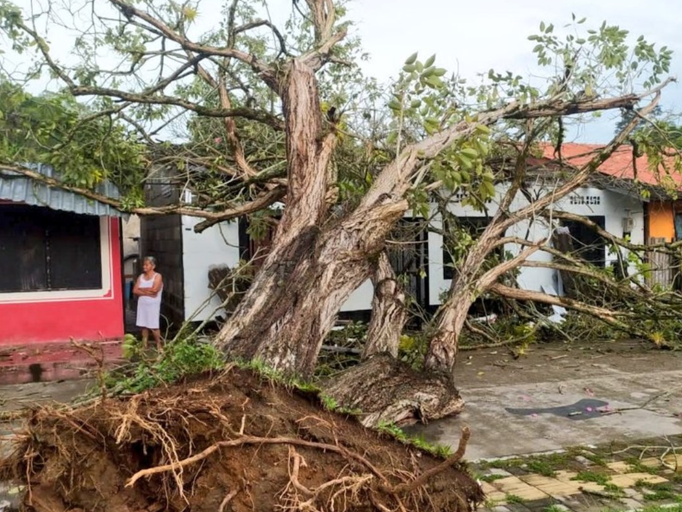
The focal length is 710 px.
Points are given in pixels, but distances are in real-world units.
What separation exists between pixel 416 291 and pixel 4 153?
23.1 feet

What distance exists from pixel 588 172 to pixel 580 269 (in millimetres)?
1254

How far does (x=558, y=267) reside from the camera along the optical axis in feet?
28.9

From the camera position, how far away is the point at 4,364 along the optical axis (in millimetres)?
9481

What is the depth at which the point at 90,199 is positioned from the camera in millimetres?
9672

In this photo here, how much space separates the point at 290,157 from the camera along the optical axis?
6.01m

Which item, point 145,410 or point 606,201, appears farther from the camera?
point 606,201

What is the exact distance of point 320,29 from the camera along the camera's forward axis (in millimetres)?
7353

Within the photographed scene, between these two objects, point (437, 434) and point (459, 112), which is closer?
point (437, 434)

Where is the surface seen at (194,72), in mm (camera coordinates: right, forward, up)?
(-1656, 8215, 2082)

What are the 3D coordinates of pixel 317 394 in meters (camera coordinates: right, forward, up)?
(-0.14, 4.17, -0.81)

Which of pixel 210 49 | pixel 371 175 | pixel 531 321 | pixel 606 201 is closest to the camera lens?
pixel 210 49

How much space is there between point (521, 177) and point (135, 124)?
503 cm

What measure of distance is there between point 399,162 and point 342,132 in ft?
6.08

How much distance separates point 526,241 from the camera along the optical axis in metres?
8.90

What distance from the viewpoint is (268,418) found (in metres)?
3.63

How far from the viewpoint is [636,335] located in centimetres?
1115

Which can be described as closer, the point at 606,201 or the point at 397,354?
the point at 397,354

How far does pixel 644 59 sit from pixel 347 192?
152 inches

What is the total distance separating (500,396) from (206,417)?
180 inches

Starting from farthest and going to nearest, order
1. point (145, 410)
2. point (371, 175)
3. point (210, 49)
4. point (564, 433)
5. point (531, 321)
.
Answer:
1. point (531, 321)
2. point (371, 175)
3. point (210, 49)
4. point (564, 433)
5. point (145, 410)

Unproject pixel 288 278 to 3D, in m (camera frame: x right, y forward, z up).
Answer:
(-0.37, 5.10, -0.16)

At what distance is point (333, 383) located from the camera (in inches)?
244
